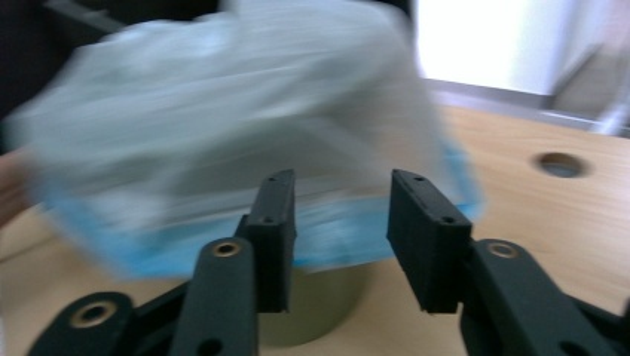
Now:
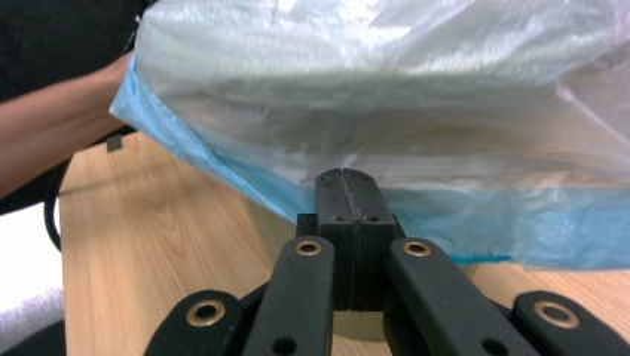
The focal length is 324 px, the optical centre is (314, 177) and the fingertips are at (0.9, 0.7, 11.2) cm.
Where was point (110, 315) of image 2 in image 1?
out of view
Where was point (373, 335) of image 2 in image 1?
[298, 338]
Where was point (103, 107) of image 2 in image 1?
[20, 185]
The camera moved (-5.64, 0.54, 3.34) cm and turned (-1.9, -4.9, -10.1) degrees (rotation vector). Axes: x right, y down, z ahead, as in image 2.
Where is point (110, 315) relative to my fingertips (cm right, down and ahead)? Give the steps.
Same point in image 1: out of view, so can't triangulate
Depth by eye ≈ 25.6 cm
Right of the camera ≈ -16.3 cm
Down from the camera ≈ 11.0 cm
From the fingertips = (right, down, depth) - fingertips = (-16.3, 11.0, 25.6) - (0.9, 0.7, 11.2) = (-17.2, 10.3, 14.4) cm
Between the fingers? no
